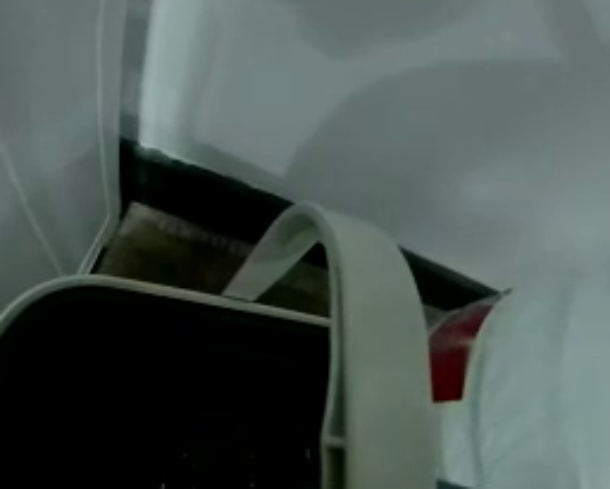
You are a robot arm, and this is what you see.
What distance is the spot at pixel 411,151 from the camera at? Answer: approx. 28 cm
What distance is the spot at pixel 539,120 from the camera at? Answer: approx. 22 cm
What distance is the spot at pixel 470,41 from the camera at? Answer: approx. 19 cm
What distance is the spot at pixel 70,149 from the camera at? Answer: approx. 21 cm
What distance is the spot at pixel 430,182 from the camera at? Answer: approx. 30 cm
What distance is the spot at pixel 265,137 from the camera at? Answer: approx. 30 cm
